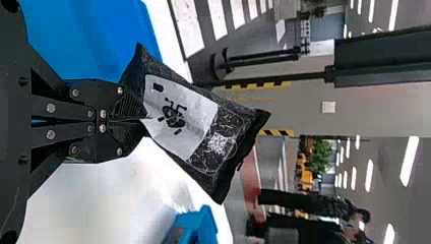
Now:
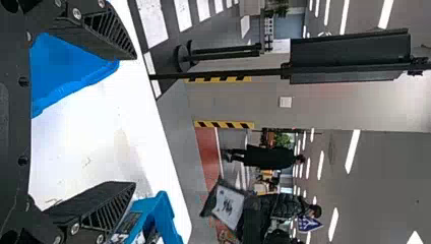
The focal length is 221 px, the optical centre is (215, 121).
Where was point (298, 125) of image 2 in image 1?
[342, 132]
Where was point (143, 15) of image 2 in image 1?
[181, 27]
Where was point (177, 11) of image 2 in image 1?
[212, 20]
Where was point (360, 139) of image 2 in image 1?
[419, 148]
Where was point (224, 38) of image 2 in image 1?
[259, 43]
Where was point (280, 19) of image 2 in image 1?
[317, 20]
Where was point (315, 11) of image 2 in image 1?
[357, 9]
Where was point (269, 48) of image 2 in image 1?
[306, 51]
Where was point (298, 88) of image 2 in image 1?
[342, 93]
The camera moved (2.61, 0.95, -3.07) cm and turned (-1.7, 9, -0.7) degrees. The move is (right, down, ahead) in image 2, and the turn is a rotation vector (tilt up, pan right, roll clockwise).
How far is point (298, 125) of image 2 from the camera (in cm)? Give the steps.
Match in image 1: (342, 132)
Lens distortion: small
With the camera's turn undone = (342, 132) rotated by (1.7, -9, 0.7) degrees = (299, 126)
Disparity in x = 299 − 298 = 1 px, too small to triangulate
Estimated depth ≈ 256.1 cm
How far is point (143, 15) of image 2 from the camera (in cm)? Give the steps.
Match in image 1: (181, 27)
Lens distortion: small
With the camera's turn undone = (181, 27) rotated by (1.7, -9, 0.7) degrees = (145, 15)
Disparity in x = 145 − 143 = 2 px, too small to triangulate
Estimated depth ≈ 181.6 cm
